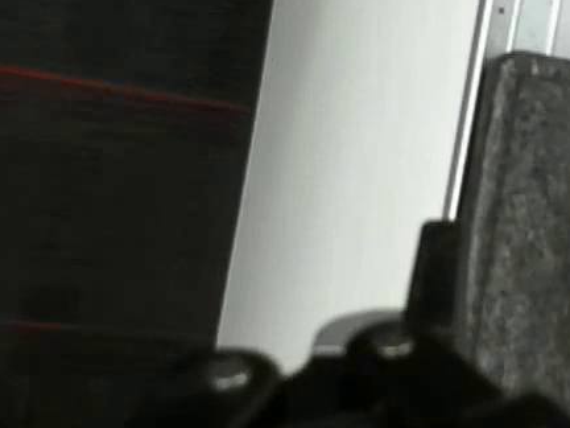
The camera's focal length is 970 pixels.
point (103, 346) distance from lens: 134.5cm
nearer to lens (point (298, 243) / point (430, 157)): point (430, 157)
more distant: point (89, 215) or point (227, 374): point (89, 215)
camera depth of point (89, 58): 128.9cm
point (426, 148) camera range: 53.8cm
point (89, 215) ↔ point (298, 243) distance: 53.4cm
